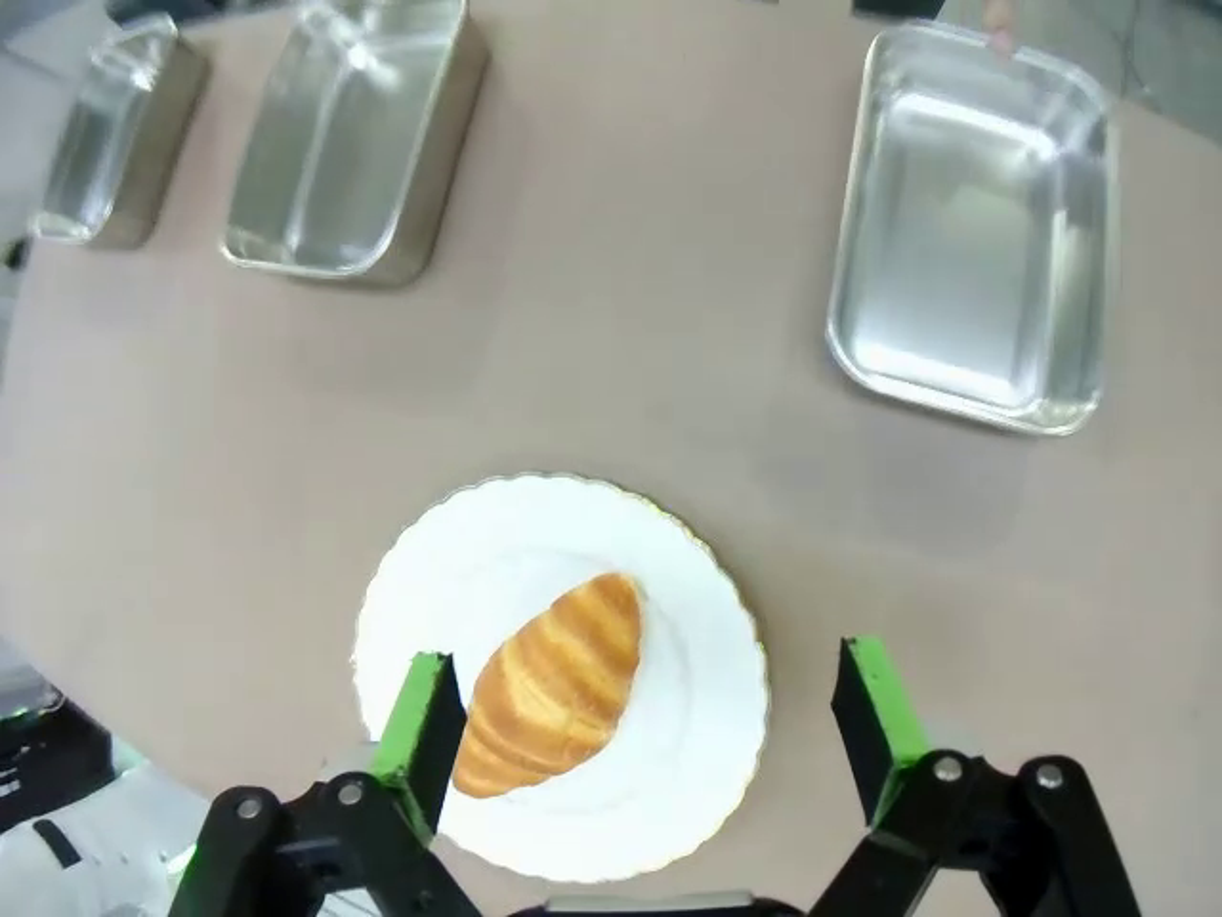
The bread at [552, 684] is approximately 0.071 metres in width.
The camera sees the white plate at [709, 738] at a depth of 0.318 metres.
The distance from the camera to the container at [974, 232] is 0.301 metres.
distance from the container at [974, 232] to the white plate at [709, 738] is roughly 0.286 metres
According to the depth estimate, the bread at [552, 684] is 0.303 metres from the camera.
